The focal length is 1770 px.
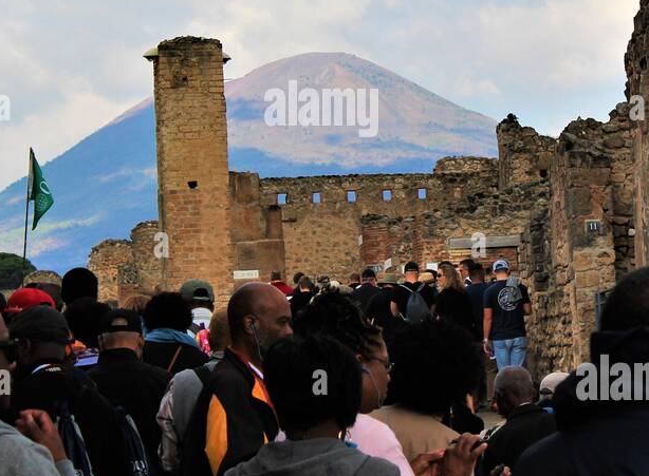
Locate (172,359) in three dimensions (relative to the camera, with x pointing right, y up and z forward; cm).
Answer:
(-69, -55, 807)

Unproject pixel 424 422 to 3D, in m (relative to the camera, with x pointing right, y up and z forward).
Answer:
(0.32, -0.59, 5.68)

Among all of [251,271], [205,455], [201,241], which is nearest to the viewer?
[205,455]

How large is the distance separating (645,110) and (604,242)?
6.30ft

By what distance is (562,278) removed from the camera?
2103cm

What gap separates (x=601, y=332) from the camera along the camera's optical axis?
3636 millimetres

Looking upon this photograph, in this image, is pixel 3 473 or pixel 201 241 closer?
pixel 3 473

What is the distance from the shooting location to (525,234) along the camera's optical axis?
78.4 ft

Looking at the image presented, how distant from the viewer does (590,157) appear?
2031cm

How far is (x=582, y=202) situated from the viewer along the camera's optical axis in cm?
2026

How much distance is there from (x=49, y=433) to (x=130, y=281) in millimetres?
47151

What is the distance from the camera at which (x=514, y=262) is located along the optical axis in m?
33.1

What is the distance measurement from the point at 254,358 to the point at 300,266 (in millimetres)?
49113

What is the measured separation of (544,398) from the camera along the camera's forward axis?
8.04 metres

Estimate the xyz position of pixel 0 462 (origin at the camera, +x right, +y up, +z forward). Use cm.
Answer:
(-74, -51, 408)

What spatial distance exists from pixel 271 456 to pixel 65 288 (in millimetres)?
5266

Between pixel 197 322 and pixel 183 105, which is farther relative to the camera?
pixel 183 105

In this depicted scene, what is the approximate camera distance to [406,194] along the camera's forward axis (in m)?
57.3

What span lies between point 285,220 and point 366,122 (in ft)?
106

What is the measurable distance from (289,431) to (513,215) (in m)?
31.0

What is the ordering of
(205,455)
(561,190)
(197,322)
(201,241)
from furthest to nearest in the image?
(201,241)
(561,190)
(197,322)
(205,455)

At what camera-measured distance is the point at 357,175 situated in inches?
2239

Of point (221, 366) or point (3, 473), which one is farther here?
point (221, 366)
